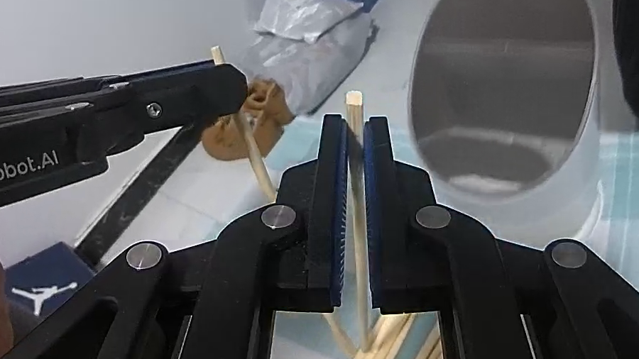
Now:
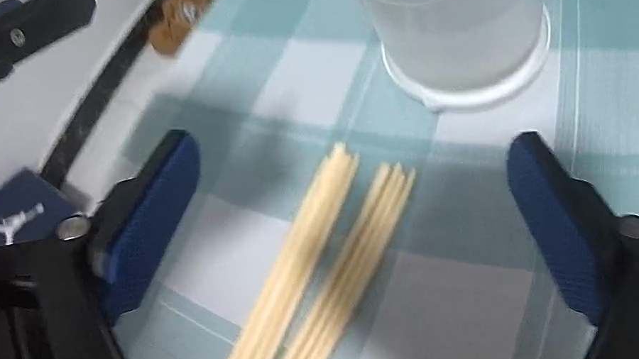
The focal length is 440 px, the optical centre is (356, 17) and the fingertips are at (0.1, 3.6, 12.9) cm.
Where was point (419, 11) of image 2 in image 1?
[487, 211]
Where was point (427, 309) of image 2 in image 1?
out of view
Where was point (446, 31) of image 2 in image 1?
[512, 222]
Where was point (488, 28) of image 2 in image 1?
[549, 217]
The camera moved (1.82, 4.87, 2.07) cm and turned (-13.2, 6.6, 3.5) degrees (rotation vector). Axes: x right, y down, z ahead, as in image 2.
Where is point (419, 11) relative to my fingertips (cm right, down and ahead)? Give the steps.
Same point in image 1: (487, 211)
Lens distortion: too large to triangulate
Estimated depth ≈ 21.1 cm
Right of the camera = (x - centre x) × depth / focal length = (419 - 356) × 21.1 / 440 = 3.0 cm
Down from the camera = (y - centre y) × depth / focal length = (11 - 17) × 21.1 / 440 = -0.3 cm
Offset = (right, down, depth) - fingertips = (3.0, -0.3, 21.1) - (0.1, 3.6, 12.9) = (2.9, -3.9, 8.2) cm
Would closing now pinch that exact spot? no
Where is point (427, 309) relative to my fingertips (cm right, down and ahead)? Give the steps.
Same point in image 1: out of view, so can't triangulate
Estimated depth ≈ 18.8 cm
Right of the camera ≈ 3.7 cm
Down from the camera ≈ 15.1 cm
Offset = (right, down, depth) - fingertips = (3.7, 15.1, 18.8) - (0.1, 3.6, 12.9) = (3.6, 11.5, 5.9) cm
Would closing now pinch that exact spot? no
